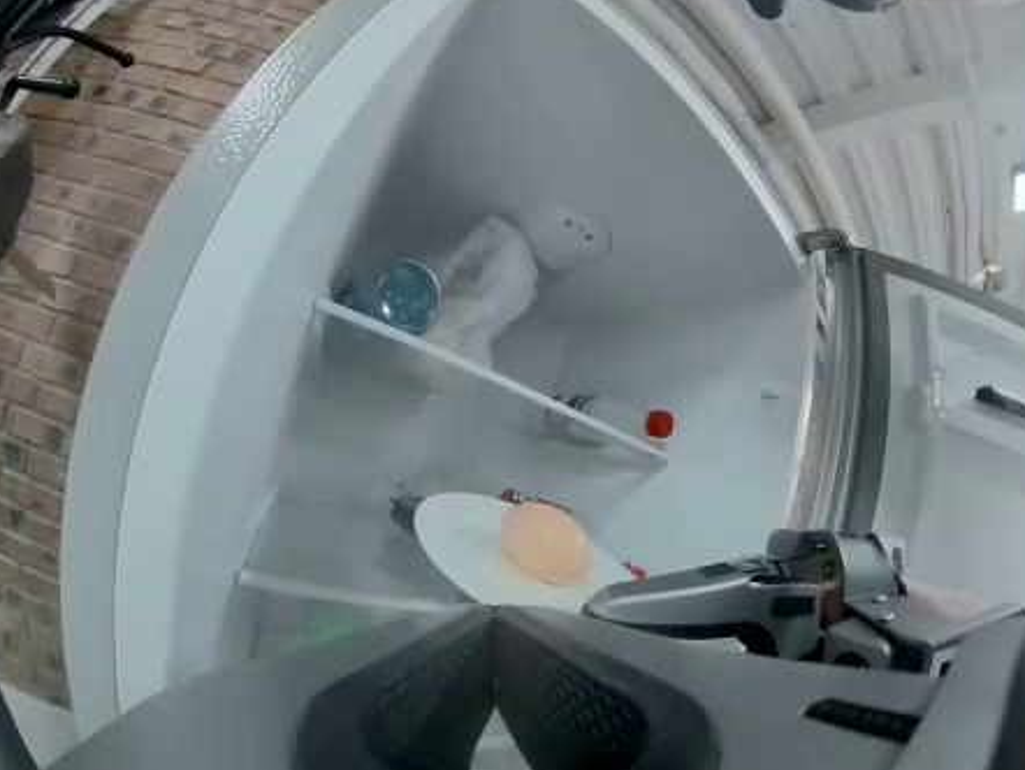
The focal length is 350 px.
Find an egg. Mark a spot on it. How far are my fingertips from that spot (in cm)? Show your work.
Where the fingertips would meet: pixel (519, 596), depth ≈ 11.0 cm
Egg: pixel (546, 541), depth ≈ 18.4 cm
Forward = object depth − fingertip depth = 18.4 − 11.0 = 7.4 cm
Right of the fingertips ≈ 1.9 cm
Down from the fingertips ≈ 0.4 cm
Total distance = √(forward² + right² + down²) = √(7.4² + 1.9² + 0.4²) = 7.7 cm
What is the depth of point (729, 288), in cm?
36.3
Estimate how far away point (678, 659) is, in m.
0.07
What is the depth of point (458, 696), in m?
0.09
